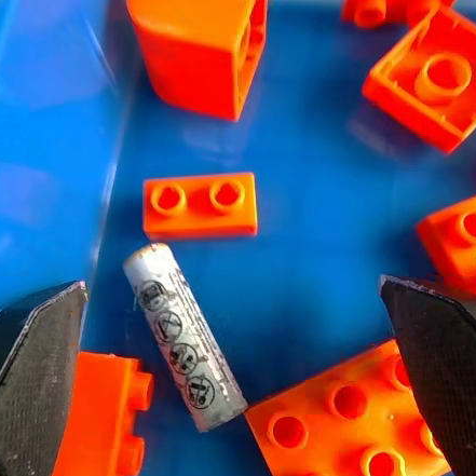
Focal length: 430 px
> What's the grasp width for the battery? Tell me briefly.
It measures about 1.4 centimeters.
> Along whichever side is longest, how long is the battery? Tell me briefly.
Maybe 5.0 centimeters.
